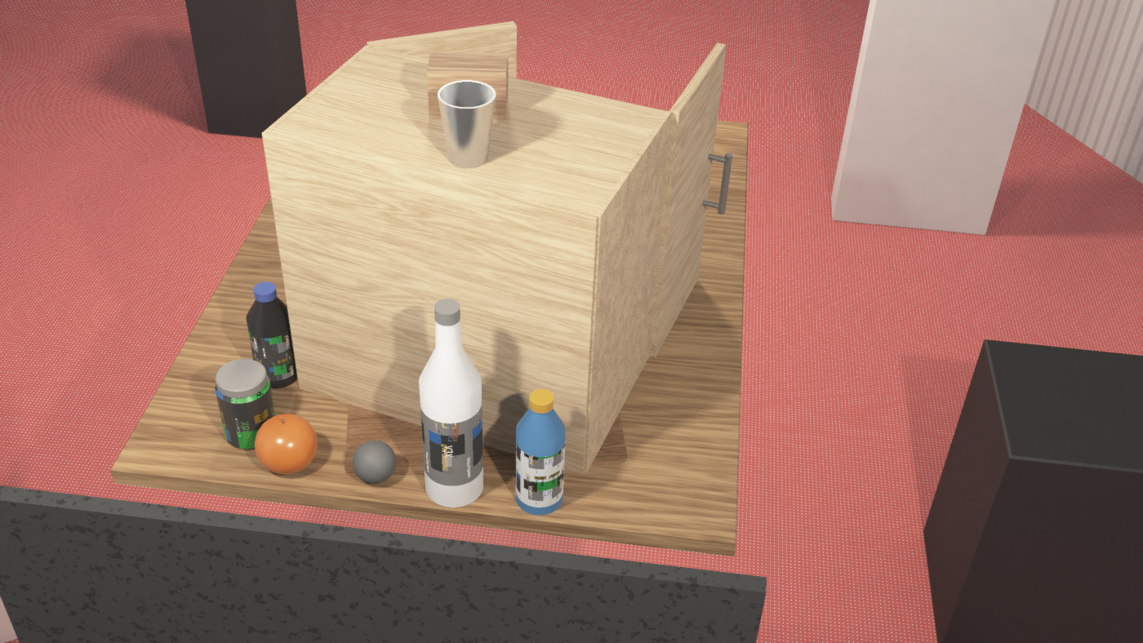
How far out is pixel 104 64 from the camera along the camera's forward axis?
4200 millimetres

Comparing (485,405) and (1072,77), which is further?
(1072,77)

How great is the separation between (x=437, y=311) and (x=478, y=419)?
0.172 metres

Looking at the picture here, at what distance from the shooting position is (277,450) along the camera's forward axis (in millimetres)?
1572

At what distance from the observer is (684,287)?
1893mm

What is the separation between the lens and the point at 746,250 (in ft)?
11.352

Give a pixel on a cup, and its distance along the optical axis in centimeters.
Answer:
[467, 121], 139.7 centimeters

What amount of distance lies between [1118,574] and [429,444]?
1.385m

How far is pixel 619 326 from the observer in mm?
1598

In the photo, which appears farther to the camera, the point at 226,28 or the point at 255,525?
the point at 226,28

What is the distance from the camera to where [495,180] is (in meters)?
1.427

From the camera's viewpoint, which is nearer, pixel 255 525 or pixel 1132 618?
pixel 255 525

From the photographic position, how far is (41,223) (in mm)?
3457

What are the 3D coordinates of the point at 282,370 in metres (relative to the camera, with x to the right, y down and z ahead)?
(-0.408, 0.069, 1.732)

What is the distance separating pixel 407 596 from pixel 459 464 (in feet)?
0.867

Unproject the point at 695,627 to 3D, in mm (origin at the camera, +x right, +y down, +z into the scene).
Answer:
(128, 317, 1269)

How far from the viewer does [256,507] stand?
265.6 centimetres

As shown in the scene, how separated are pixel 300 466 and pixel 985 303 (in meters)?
2.266
